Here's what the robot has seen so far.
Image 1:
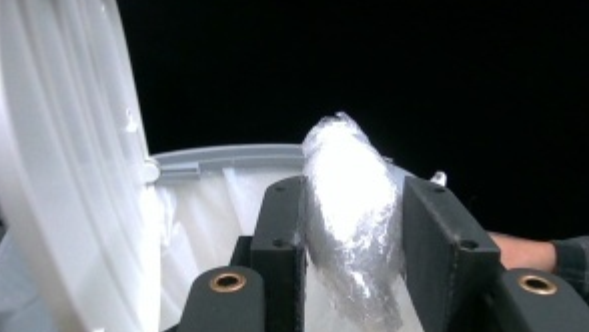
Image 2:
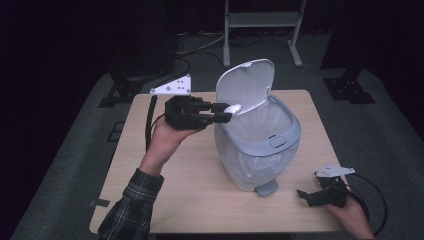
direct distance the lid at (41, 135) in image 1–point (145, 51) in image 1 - 153.8 cm
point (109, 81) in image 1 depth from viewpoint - 21.7 cm
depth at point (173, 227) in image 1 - 27.6 cm
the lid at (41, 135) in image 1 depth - 11.8 cm
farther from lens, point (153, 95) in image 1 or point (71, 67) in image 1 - Point (153, 95) in image 1
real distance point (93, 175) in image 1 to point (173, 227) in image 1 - 11.8 cm
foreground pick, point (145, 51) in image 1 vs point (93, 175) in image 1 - Point (93, 175) in image 1
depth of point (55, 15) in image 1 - 14.5 cm
